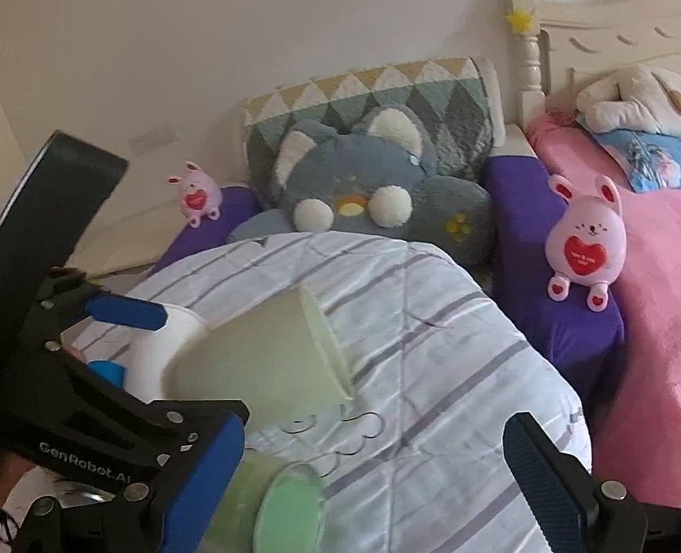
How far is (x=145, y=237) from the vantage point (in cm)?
126.2

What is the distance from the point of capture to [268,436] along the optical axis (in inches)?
8.82

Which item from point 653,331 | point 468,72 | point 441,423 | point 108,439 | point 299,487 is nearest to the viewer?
point 108,439

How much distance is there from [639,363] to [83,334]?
731 mm

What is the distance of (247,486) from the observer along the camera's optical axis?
0.446 feet

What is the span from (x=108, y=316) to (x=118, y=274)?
1171mm

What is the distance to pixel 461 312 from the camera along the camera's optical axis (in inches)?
10.27

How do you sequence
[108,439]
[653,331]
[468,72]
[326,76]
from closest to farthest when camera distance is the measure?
[108,439]
[653,331]
[468,72]
[326,76]

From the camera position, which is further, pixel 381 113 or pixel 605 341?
pixel 381 113

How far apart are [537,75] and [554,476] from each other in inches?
42.33

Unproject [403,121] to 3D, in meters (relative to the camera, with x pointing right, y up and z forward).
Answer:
(0.137, 0.362, 0.787)

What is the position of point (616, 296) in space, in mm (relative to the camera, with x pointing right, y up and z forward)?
(388, -17, 413)

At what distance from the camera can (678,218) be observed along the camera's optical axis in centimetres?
46.5

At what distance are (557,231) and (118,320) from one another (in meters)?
0.487

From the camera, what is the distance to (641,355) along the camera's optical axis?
0.347 m

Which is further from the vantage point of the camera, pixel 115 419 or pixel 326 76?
pixel 326 76

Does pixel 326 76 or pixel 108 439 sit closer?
pixel 108 439

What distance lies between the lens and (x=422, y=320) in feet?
0.868

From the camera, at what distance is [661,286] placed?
378 mm

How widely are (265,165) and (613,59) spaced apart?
3.440 feet

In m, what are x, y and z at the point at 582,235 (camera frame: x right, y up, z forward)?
(0.294, 0.059, 0.379)

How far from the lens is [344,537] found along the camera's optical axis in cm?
15.8

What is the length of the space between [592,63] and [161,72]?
1370 mm
